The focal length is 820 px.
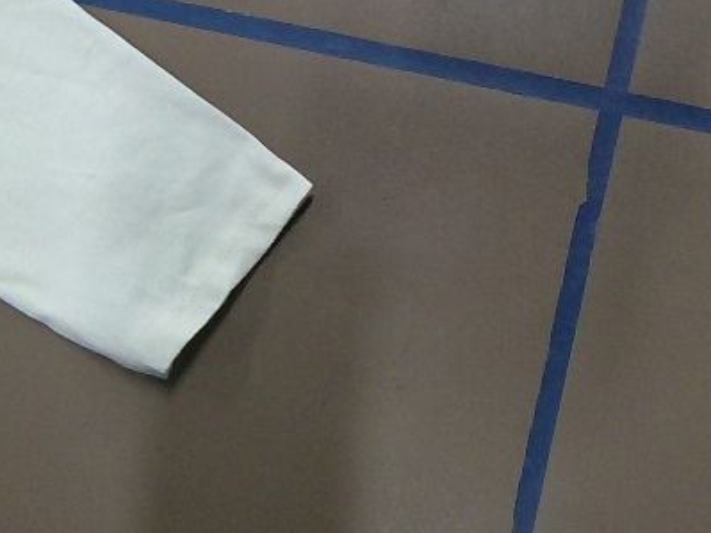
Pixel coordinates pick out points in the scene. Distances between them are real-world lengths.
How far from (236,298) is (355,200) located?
68 millimetres

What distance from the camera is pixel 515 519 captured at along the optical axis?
1.176ft

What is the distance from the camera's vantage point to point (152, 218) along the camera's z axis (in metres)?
0.36

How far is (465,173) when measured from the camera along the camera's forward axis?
0.35 m

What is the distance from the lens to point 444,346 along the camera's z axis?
0.36 m

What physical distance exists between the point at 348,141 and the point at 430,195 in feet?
0.14

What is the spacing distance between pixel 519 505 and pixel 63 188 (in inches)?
9.52

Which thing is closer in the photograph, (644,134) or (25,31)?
(644,134)

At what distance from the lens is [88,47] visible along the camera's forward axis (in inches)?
14.32

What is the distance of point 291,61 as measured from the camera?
358mm

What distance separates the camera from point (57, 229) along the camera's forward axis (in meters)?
0.37

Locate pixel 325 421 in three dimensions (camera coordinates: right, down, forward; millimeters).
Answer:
(-13, 67, 365)

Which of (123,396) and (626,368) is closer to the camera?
(626,368)

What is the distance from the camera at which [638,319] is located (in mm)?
348

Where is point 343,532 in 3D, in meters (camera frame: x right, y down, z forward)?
(-0.005, 0.115, 0.366)

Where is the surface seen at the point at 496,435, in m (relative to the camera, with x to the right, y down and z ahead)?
(0.061, 0.073, 0.357)

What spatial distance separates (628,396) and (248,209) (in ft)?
0.59

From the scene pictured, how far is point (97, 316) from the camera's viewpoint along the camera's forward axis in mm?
364

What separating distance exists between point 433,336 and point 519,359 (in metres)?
0.04

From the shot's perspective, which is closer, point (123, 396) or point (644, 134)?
point (644, 134)

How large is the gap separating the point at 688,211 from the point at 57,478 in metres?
0.30
